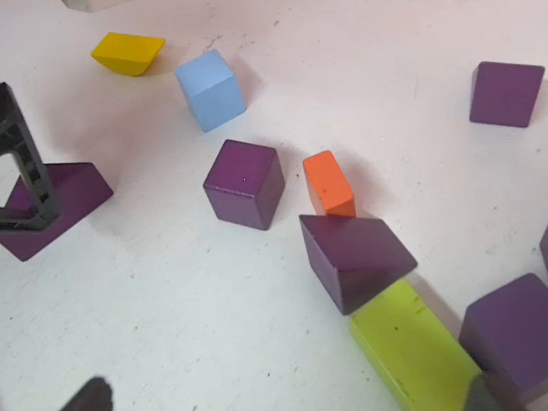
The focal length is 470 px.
In this photo, the way the lime-green block @ (428, 368) must go, left or right, to reach the blue cube @ (205, 77) is left.
For the purple cube @ (526, 342) to get to the blue cube @ (205, 77), it must be dragged across the image to the left.
Camera depth of the purple cube @ (526, 342) relative to the blue cube @ (205, 77): closer.
Toward the lime-green block @ (428, 368), the blue cube @ (205, 77) must move in the image in this vertical direction: down.
The way the blue cube @ (205, 77) must go, vertically in the frame, to land at the purple cube @ (526, 342) is down.
toward the lime-green block @ (428, 368), the camera-relative depth direction for the blue cube @ (205, 77): closer
